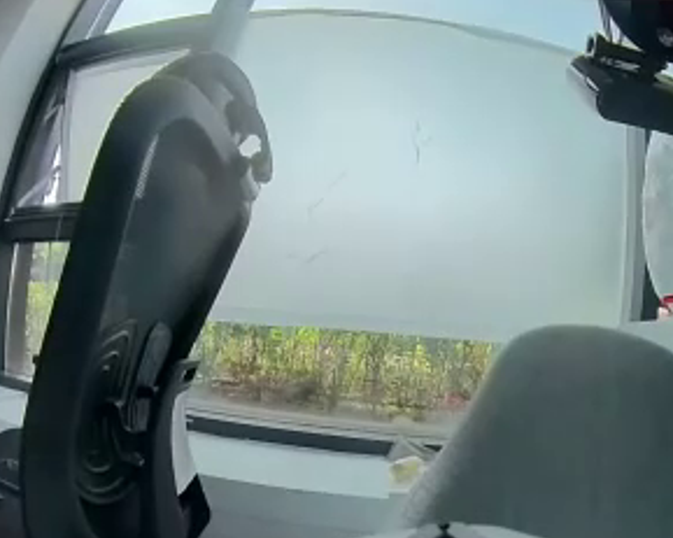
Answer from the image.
Q1. the depth at the surface at (331, 476)? [mm] No need to be exact. Reply in plain English.
A1. Roughly 837 millimetres.

Q2. For this image, determine the depth of the surface at (620, 217). [mm] No need to be exact. Reply in plain English.
A2. The surface at (620, 217) sits about 1018 millimetres away.

Q3. Pick the farther one: the surface at (264, 243) or the surface at (345, 515). Reply in plain English.
A3. The surface at (264, 243), it's more distant.

